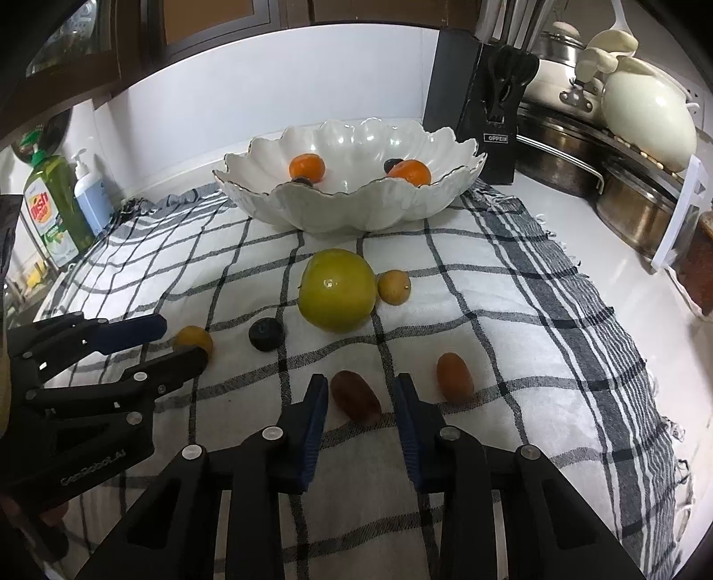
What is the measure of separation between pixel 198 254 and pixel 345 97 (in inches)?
13.51

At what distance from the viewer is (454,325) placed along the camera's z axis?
16.6 centimetres

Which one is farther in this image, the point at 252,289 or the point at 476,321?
the point at 252,289

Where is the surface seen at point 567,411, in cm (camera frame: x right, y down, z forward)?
(11.9, 6.0, 11.7)

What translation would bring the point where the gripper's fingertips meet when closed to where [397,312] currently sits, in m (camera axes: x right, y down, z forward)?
(0.022, -0.033, 0.047)

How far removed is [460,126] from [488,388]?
1.024 feet

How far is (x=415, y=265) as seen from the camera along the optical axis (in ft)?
0.680

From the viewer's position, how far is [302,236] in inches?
9.69

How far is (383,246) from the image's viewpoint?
226mm

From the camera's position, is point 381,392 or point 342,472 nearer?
point 342,472

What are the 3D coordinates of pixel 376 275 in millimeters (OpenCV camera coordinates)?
(11, -24, 202)

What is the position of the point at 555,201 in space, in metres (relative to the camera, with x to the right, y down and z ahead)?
(0.278, -0.150, 0.300)

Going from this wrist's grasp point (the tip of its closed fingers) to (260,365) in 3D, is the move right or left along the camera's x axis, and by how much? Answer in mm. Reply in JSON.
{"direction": "left", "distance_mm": 62}

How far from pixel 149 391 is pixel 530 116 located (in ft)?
1.722

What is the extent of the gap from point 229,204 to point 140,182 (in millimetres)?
252

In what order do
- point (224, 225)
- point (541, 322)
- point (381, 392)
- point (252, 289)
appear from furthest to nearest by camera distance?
point (224, 225) → point (252, 289) → point (541, 322) → point (381, 392)

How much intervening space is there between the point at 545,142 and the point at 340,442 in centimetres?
46.4

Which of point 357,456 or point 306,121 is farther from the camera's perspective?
point 306,121

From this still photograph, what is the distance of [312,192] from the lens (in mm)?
165

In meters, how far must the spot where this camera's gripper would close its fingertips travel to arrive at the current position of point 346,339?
0.040

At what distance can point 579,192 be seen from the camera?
0.314 meters

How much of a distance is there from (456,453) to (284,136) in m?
0.406

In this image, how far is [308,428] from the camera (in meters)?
0.081

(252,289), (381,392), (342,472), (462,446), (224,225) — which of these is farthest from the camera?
(224,225)

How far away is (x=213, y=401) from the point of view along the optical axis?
138 millimetres

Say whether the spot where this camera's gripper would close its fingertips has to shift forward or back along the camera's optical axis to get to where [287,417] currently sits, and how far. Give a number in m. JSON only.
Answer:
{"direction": "back", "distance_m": 0.043}

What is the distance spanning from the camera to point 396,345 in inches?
6.26
